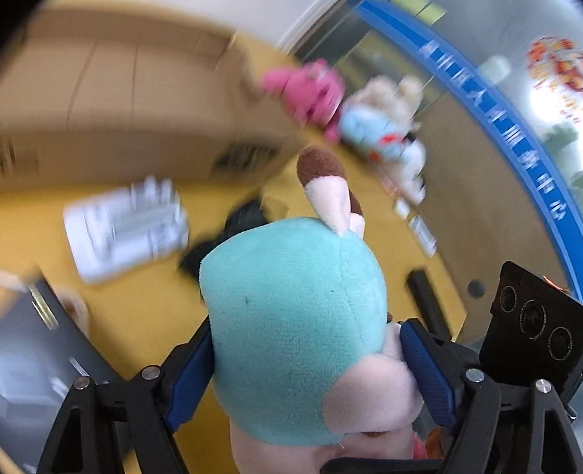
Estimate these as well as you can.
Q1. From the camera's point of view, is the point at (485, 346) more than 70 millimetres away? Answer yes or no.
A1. Yes.

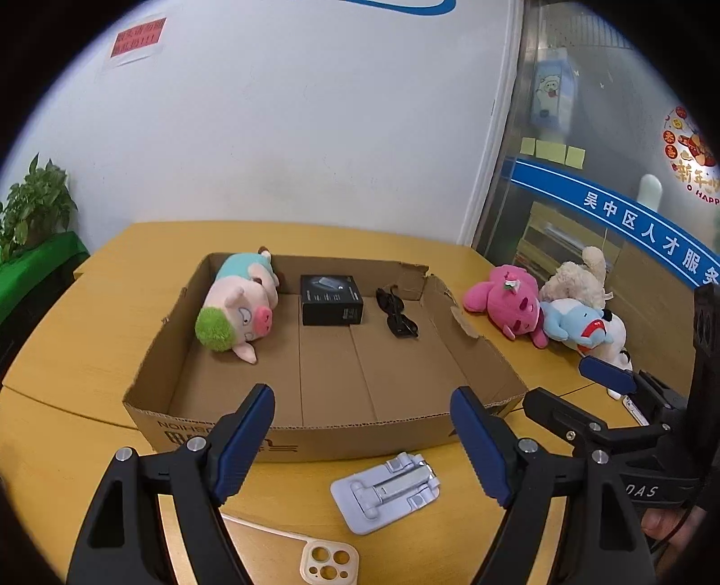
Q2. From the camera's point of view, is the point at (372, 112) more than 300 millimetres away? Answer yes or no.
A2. Yes.

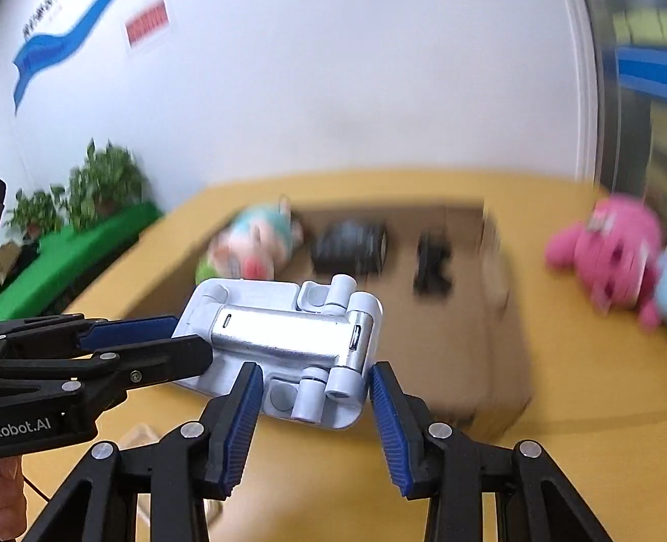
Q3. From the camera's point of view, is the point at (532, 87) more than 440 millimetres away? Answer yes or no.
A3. Yes.

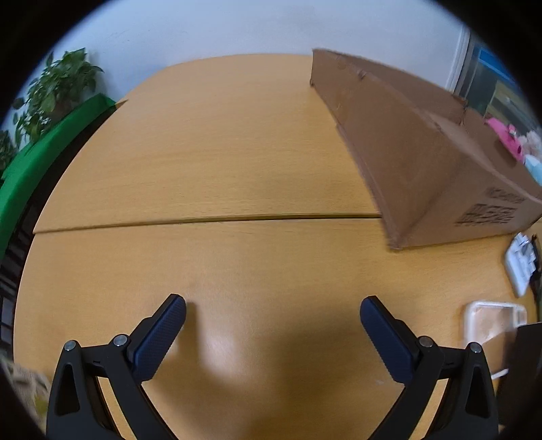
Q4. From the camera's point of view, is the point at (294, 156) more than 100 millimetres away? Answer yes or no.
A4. Yes.

